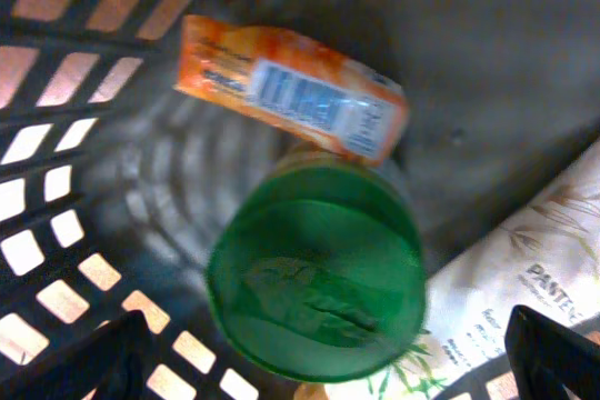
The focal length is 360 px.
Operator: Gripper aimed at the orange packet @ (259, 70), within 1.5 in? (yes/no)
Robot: No
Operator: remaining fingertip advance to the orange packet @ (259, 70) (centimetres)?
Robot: 4.4 cm
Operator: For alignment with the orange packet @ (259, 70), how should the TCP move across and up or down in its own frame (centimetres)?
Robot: Left 2.1 cm, up 6.0 cm
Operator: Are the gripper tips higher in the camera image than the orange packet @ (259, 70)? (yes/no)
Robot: No
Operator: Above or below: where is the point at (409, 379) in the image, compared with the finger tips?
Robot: Below
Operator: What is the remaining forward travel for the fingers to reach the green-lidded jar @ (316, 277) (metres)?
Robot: 0.010 m
